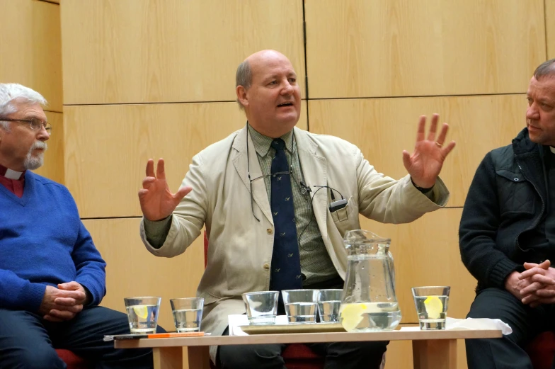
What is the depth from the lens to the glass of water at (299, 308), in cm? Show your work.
Edges: (284, 306), (317, 306)
Actual span across the line of sight ≈ 7.9 cm
Span in the image = 317 - 284 = 33 px
Focal length ≈ 1660 px
Depth = focal length × actual span / span in the image = 1660 × 7.9 / 33 = 397.4 cm
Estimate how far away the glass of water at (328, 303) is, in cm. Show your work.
Edges: (329, 289), (329, 322)
Actual span across the line of sight ≈ 7.9 cm
Span in the image = 322 - 289 = 33 px
Depth = focal length × actual span / span in the image = 1660 × 7.9 / 33 = 397.4 cm
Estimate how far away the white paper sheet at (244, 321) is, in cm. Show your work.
Edges: (228, 323), (287, 323)
Actual span across the line of sight ≈ 14.6 cm
Span in the image = 287 - 228 = 59 px
Depth = focal length × actual span / span in the image = 1660 × 14.6 / 59 = 410.8 cm
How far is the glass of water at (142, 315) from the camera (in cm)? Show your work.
Edges: (142, 296), (142, 333)
Actual span across the line of sight ≈ 8.7 cm
Span in the image = 333 - 296 = 37 px
Depth = focal length × actual span / span in the image = 1660 × 8.7 / 37 = 390.3 cm
